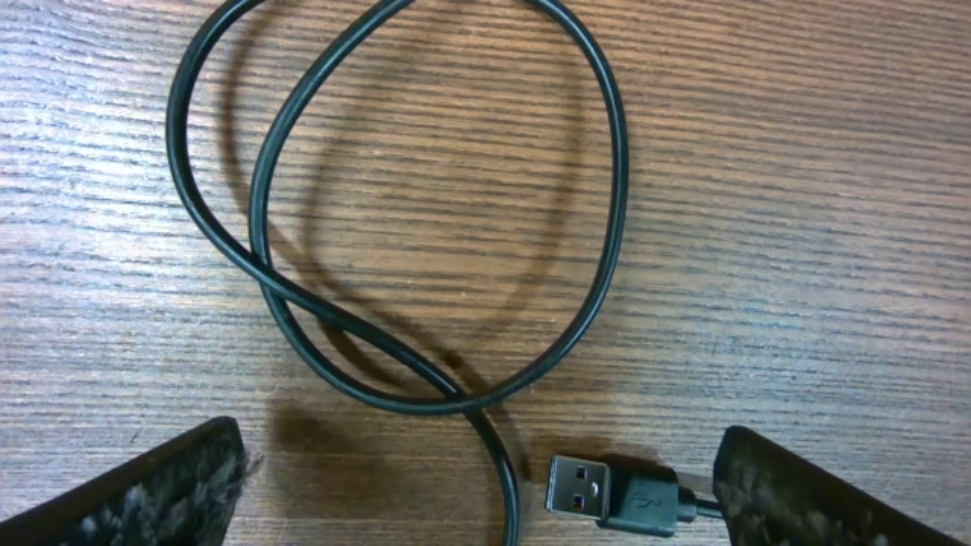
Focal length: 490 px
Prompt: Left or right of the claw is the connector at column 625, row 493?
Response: right

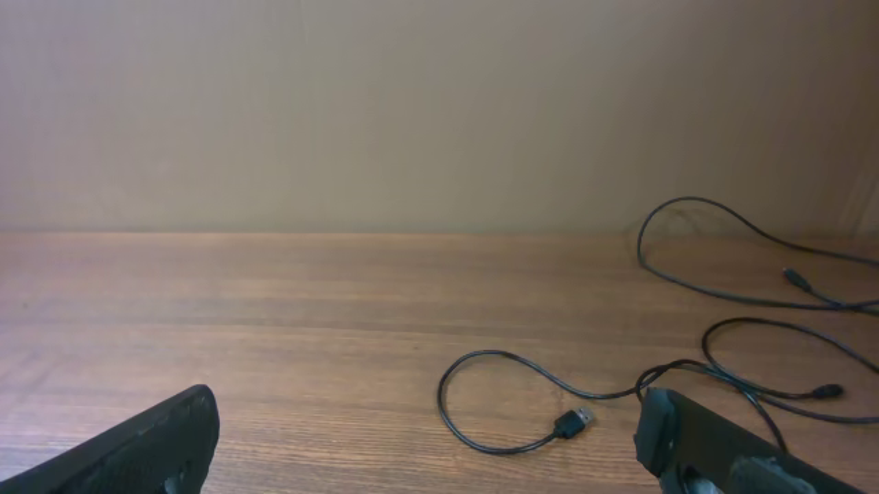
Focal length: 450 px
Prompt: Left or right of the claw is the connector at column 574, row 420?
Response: right

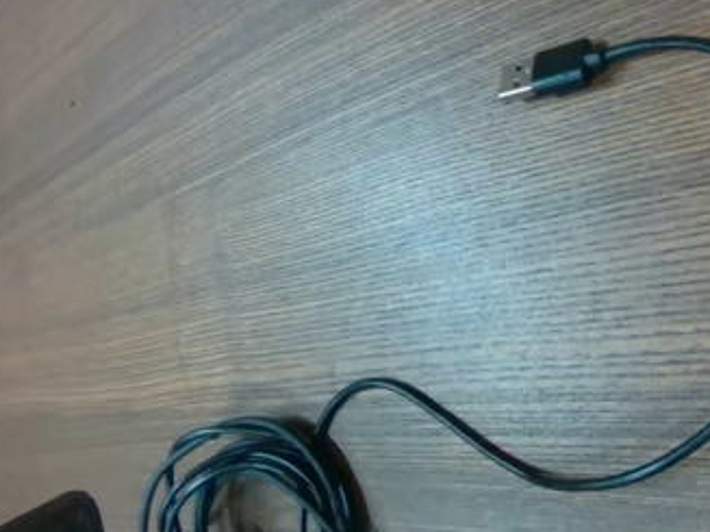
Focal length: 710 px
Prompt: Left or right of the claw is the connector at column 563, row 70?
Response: right

